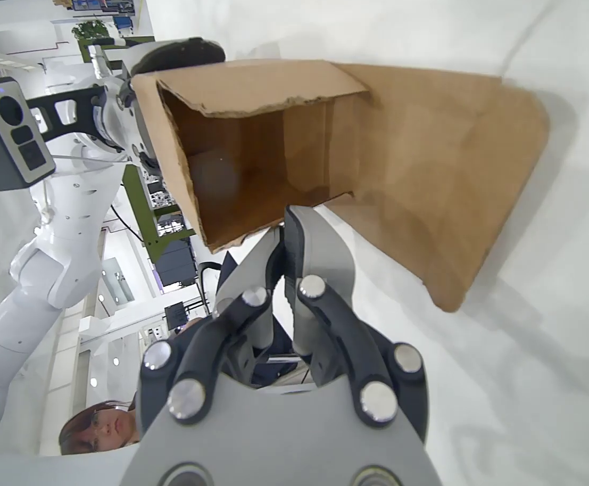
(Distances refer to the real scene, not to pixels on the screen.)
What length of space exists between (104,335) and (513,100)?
7019 mm

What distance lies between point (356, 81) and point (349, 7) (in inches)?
1.16

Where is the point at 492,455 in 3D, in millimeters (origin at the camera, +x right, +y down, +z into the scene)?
(92, 100, 113)

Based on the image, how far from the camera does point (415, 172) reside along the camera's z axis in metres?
0.098

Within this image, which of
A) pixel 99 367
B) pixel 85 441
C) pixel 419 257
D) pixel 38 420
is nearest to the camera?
pixel 419 257

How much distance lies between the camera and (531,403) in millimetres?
88

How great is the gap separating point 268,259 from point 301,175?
7.1 centimetres

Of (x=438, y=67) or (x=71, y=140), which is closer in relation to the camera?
(x=438, y=67)

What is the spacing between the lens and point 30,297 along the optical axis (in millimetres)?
364

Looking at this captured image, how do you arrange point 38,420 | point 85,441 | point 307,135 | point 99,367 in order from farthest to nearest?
point 99,367, point 38,420, point 85,441, point 307,135

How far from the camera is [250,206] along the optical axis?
0.147 m

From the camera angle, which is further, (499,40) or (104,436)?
(104,436)

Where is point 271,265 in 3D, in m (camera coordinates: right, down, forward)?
(-0.010, 0.009, 0.103)

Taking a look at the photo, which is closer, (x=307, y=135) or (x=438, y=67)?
(x=438, y=67)

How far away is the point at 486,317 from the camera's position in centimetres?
9.4

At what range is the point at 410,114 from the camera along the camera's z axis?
0.298 feet

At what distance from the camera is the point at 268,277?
10.0 cm

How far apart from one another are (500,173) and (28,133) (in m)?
0.252

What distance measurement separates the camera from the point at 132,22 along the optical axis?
12.645 feet

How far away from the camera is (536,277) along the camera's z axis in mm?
74

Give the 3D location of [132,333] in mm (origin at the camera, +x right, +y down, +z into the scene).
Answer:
(-3601, 2003, 5537)

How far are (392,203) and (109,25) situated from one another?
644.9 centimetres

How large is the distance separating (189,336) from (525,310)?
0.356ft
